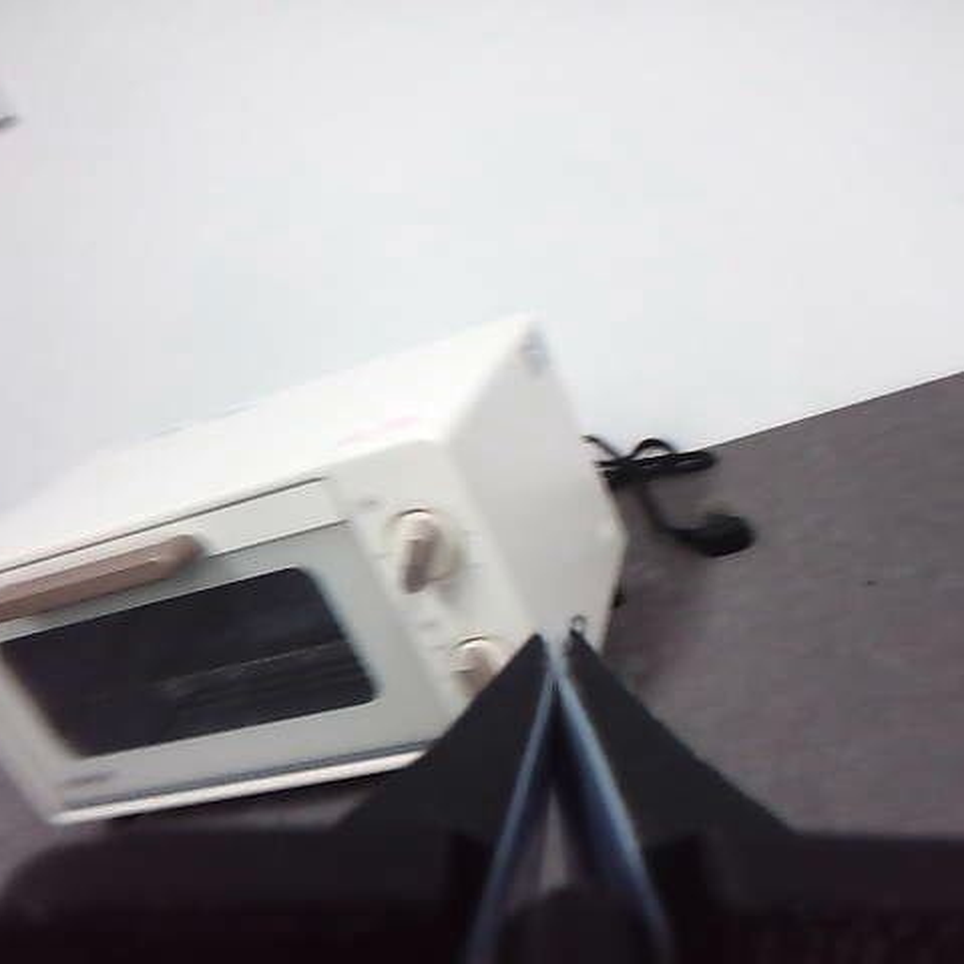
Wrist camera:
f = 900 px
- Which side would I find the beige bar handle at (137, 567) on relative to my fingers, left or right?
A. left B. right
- A.
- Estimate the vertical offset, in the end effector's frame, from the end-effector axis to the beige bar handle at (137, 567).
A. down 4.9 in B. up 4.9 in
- A.
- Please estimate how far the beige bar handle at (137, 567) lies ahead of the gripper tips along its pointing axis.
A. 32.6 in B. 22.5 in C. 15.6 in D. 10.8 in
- D.
